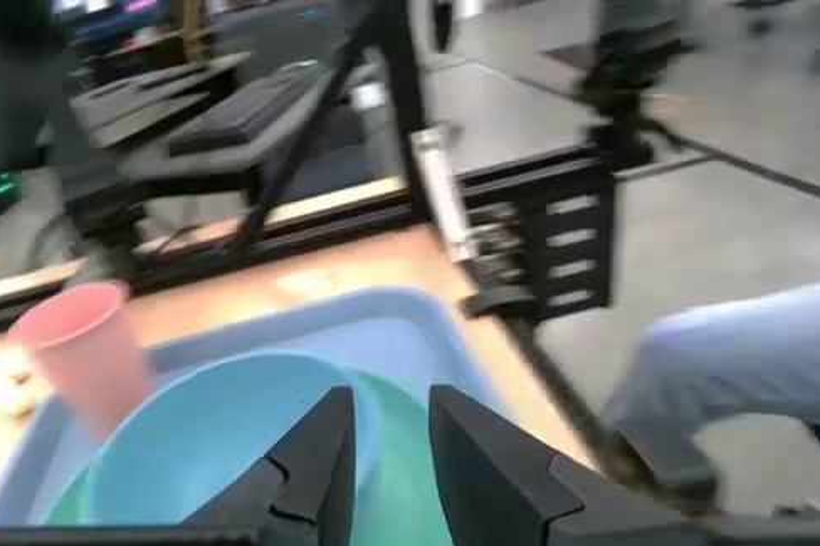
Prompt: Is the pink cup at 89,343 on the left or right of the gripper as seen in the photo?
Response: From what I can see, left.

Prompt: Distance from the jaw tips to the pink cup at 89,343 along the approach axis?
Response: Around 260mm forward.

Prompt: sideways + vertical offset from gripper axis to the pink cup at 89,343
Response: It's 187mm left and 102mm down.

